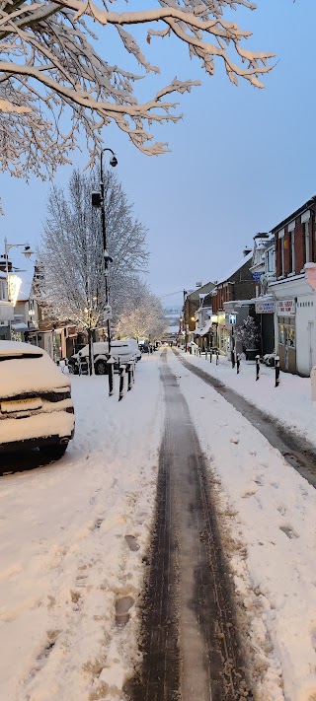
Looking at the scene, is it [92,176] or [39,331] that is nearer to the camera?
[92,176]

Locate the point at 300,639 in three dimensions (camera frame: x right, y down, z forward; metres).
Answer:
(0.81, 1.64, 2.64)

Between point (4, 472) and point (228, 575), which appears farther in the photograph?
point (4, 472)

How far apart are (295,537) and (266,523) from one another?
0.36 meters

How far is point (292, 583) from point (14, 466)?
4.19 metres

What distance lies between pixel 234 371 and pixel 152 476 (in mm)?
18377

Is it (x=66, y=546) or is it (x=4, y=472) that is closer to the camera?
(x=66, y=546)

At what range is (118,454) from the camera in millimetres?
6961

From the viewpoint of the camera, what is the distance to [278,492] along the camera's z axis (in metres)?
5.12

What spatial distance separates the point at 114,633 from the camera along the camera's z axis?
275 centimetres

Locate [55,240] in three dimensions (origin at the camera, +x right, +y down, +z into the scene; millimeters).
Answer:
(-5744, -6216, 26141)

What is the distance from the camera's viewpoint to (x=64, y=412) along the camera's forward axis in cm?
612

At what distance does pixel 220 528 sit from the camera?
4289 mm

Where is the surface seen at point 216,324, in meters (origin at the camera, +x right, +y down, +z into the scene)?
(6.49, -2.83, 51.34)

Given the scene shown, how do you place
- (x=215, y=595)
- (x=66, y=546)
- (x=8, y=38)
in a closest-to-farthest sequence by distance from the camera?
(x=215, y=595)
(x=66, y=546)
(x=8, y=38)

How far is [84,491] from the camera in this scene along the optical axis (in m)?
5.22

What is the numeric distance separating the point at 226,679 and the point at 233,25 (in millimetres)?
5511

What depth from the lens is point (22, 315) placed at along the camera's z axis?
1641 inches

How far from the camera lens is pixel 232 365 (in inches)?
1081

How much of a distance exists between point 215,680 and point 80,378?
20.3 metres

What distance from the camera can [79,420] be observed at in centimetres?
987

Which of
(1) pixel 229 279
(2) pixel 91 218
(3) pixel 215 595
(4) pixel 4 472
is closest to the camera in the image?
(3) pixel 215 595

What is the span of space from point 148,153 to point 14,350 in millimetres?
3068
